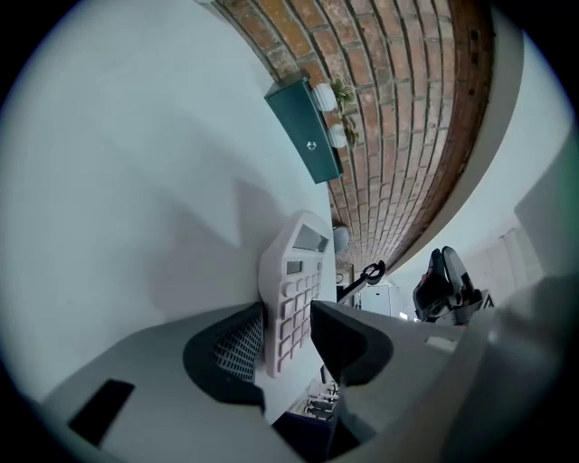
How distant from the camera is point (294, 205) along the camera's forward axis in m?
0.210

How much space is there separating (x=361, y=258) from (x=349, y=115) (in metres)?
1.687

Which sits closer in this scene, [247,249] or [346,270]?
[247,249]

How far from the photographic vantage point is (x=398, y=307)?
2629 mm

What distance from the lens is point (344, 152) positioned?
1.440 ft

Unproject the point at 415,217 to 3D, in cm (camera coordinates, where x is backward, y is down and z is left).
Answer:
(-74.7, -10.0, -88.9)

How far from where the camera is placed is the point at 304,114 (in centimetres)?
19.7

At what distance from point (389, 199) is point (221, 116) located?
81.7 cm

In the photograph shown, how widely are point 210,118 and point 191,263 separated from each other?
11.6 centimetres

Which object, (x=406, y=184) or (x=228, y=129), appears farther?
(x=406, y=184)

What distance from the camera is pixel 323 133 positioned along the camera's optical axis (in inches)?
9.03

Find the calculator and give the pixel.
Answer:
(299, 267)

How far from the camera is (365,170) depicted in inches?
19.52

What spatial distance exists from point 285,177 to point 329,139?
0.194 m

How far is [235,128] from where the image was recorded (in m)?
0.113

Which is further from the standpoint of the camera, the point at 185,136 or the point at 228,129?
the point at 228,129

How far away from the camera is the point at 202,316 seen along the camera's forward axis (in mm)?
68

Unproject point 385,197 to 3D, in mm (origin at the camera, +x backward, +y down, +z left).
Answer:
(-625, -182, -519)
